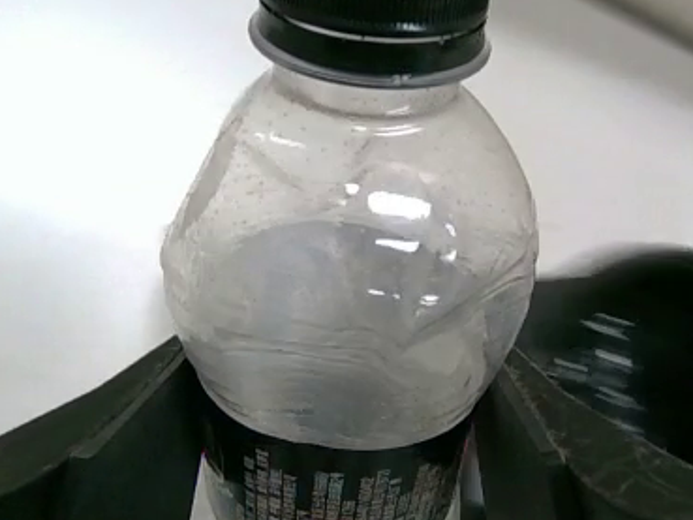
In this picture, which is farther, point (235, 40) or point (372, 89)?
point (235, 40)

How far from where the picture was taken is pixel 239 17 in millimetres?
531

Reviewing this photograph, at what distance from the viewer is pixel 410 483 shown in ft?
0.40

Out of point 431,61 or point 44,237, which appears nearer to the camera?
point 431,61

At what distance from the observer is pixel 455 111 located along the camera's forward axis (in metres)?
0.11

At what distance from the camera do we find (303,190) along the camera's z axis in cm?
11.1

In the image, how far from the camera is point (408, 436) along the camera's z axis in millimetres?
116

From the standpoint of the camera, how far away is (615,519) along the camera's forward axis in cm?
6.2

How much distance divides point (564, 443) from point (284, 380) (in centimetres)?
4.4

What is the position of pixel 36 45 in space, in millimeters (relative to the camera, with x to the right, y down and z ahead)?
(-196, -135, 470)

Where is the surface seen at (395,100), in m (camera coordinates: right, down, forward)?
(0.007, -0.023, 0.106)

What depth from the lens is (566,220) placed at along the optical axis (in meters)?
0.66

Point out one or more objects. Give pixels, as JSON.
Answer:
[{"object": "clear black-capped bottle", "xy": [344, 316]}]

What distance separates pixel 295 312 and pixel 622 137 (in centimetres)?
66.1

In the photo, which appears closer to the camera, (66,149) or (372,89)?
(372,89)

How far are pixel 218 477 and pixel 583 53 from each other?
64.3 cm

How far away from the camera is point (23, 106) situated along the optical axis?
18.33 inches

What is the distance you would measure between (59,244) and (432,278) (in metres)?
0.41
